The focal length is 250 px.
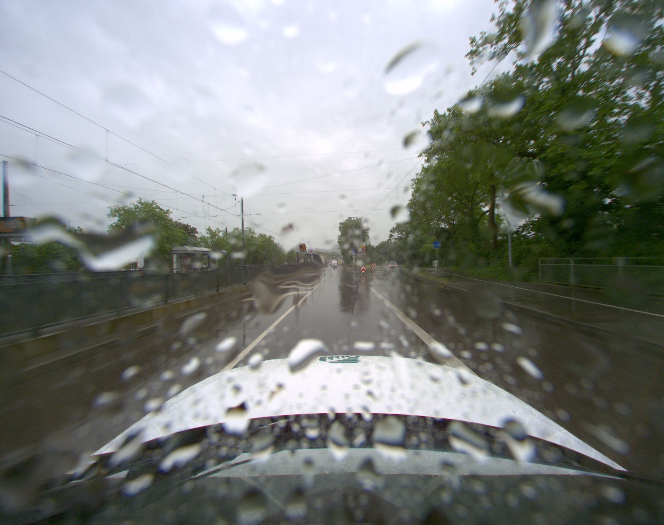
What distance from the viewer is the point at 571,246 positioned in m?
11.7

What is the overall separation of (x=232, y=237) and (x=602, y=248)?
76.1m

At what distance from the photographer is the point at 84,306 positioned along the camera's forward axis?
4734 millimetres

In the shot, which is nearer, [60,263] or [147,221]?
[60,263]

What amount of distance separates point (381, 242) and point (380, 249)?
2.54 ft

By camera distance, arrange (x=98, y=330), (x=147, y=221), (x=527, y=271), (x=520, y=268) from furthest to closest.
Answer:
(x=147, y=221)
(x=520, y=268)
(x=527, y=271)
(x=98, y=330)

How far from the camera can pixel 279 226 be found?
92.4 ft

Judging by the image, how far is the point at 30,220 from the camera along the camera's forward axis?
12.3m

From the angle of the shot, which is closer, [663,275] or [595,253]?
[663,275]

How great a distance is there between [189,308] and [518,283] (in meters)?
14.9

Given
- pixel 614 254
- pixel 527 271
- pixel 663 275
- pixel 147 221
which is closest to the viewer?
pixel 663 275

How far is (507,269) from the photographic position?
16723 millimetres

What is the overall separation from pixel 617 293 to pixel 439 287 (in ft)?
24.3

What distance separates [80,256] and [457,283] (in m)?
41.1

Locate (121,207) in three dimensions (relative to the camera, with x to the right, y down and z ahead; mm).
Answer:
(-30902, -7996, 37252)

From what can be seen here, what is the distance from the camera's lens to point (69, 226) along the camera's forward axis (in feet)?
103

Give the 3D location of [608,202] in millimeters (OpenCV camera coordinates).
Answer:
(12561, -2667, 11080)

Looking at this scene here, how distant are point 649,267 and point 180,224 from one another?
73.3m

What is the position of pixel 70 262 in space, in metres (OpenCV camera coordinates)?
(-30.23, -0.05, 29.52)

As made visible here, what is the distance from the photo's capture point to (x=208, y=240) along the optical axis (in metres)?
58.7

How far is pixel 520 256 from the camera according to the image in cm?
1705

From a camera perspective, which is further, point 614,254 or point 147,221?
point 147,221

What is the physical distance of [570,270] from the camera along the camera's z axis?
37.5 feet
